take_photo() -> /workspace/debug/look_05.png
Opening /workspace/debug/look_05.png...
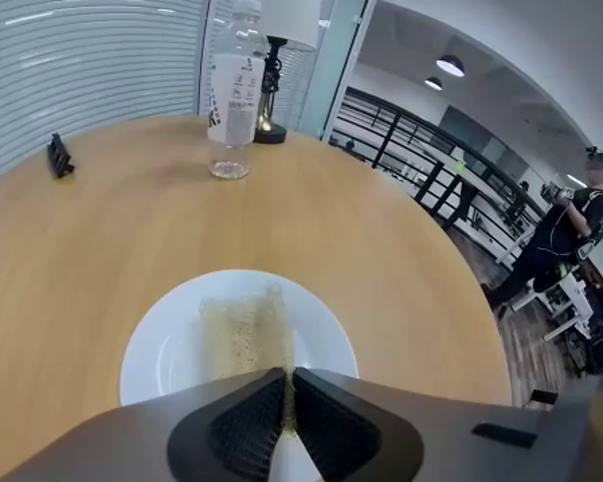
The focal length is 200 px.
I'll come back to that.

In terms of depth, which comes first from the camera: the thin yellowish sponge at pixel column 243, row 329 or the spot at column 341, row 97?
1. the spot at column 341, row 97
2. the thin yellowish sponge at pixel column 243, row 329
2.
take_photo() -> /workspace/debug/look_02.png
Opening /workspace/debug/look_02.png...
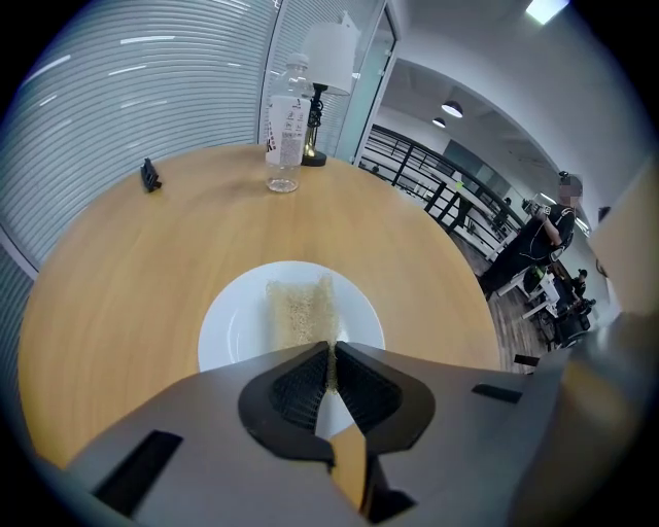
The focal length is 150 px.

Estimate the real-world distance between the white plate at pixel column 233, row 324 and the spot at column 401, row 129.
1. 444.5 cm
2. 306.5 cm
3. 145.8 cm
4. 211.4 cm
1.
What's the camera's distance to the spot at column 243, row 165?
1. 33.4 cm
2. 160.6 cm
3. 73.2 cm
1.
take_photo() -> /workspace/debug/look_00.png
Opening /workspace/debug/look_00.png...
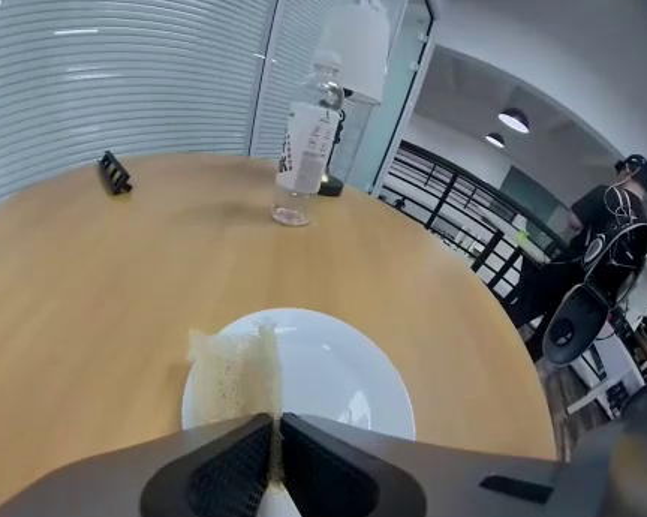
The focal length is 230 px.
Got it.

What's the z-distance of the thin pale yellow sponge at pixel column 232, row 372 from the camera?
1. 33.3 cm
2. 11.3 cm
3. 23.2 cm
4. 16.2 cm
2.
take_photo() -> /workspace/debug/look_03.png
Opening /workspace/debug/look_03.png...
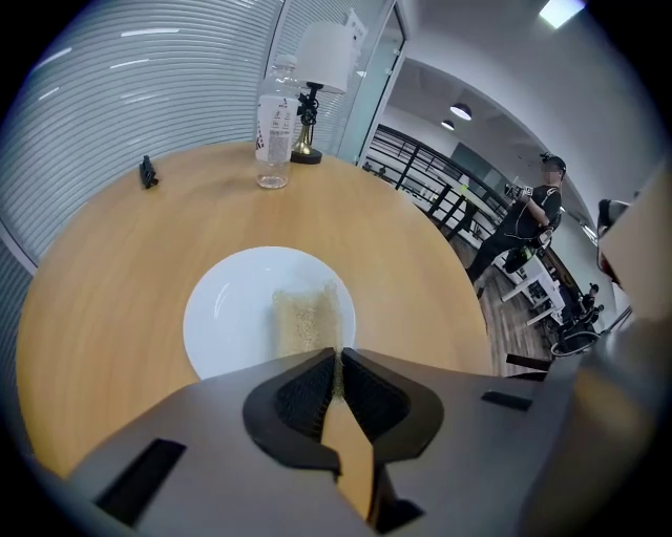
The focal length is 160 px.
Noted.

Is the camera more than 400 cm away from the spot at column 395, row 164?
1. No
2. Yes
1.
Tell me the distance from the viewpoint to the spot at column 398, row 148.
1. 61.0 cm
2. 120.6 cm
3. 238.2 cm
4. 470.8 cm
3.
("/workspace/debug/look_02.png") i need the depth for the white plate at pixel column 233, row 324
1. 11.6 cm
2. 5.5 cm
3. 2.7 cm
1.
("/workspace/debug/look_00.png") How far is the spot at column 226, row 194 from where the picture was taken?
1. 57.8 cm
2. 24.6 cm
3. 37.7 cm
3.
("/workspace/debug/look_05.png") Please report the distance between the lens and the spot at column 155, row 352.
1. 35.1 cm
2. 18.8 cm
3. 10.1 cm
3.
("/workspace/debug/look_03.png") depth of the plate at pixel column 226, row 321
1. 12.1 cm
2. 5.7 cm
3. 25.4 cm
1.
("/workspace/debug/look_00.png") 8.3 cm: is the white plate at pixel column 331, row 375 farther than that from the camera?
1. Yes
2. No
1.
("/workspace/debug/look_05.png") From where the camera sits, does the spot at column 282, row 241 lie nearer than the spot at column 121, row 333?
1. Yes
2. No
2.
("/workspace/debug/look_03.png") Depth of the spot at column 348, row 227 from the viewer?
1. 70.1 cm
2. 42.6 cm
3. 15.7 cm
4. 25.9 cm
4.
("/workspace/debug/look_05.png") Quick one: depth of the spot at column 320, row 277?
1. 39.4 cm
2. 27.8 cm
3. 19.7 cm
3.
